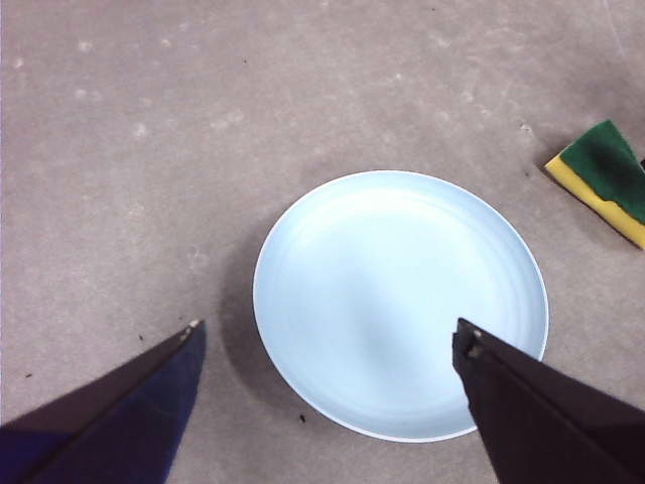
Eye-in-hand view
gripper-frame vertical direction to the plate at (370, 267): down
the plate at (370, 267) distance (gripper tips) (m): 0.22
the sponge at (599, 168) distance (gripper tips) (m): 0.33
